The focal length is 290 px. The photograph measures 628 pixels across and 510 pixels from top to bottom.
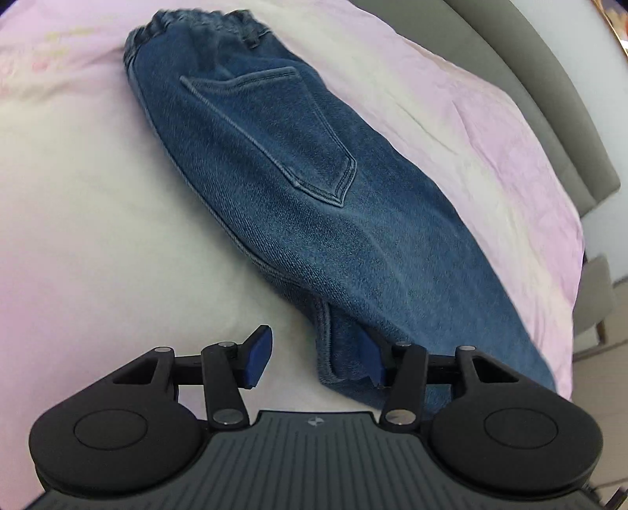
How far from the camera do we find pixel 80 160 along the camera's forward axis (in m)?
0.135

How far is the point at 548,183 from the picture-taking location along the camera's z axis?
776mm

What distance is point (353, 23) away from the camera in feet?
1.599

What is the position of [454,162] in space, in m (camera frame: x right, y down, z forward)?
(0.252, -0.177, 0.467)

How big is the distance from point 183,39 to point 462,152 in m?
0.553

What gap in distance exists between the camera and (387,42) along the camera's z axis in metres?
0.547

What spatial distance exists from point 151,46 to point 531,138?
1.107 meters

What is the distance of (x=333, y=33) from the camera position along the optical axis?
41.0 cm

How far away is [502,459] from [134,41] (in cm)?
30.5

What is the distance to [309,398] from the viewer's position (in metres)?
0.168

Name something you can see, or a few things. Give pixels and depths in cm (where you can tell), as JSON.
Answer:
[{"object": "back pocket", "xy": [283, 133]}, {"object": "grey padded headboard", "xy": [550, 98]}, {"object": "elastic waistband", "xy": [196, 23], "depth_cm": 16.6}]

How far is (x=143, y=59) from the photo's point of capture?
5.89 inches

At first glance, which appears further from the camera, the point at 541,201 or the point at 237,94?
the point at 541,201

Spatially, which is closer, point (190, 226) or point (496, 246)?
point (190, 226)

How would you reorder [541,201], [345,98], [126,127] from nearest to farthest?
1. [126,127]
2. [345,98]
3. [541,201]

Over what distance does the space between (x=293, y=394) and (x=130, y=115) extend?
0.743ft

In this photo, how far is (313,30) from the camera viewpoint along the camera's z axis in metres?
0.376

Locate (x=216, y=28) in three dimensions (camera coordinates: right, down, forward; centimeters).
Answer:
(-8.4, -19.7, 17.9)
